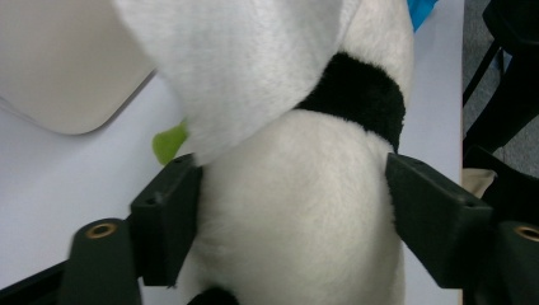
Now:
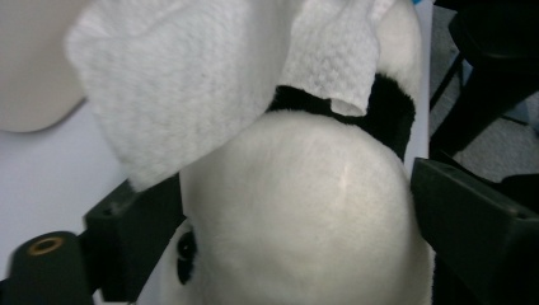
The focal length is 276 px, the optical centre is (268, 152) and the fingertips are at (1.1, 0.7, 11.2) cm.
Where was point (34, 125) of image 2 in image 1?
[83, 127]
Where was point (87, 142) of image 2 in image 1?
[128, 142]
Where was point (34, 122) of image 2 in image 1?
[83, 125]
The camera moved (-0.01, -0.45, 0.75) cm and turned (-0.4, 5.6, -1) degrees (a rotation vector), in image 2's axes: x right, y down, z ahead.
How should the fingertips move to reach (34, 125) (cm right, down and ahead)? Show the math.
In image 1: (83, 127)
Lens distortion: small
Corrected for the turn = (83, 127) rotated by (0.4, -5.6, 1) degrees = (41, 119)
Parallax in x = 41 - 34 = 7 px, too small to triangulate
Depth ≈ 20.3 cm
Right of the camera ≈ -17.4 cm
Down from the camera ≈ -2.0 cm
Offset = (right, down, depth) - fingertips = (-17.4, -2.0, 20.3) - (1.1, 0.7, 11.2) = (-18.5, -2.7, 9.1) cm
Between the fingers? no
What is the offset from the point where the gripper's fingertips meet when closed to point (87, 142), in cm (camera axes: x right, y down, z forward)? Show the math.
In image 1: (128, 142)
Lens distortion: small
Corrected for the turn = (128, 142) rotated by (0.4, -5.6, 1) degrees = (92, 137)
Parallax in x = 92 - 87 = 5 px, too small to triangulate
Depth ≈ 21.9 cm
Right of the camera ≈ -14.5 cm
Down from the camera ≈ -0.7 cm
Offset = (right, down, depth) - fingertips = (-14.5, -0.7, 21.9) - (1.1, 0.7, 11.2) = (-15.6, -1.4, 10.7) cm
Between the fingers? no
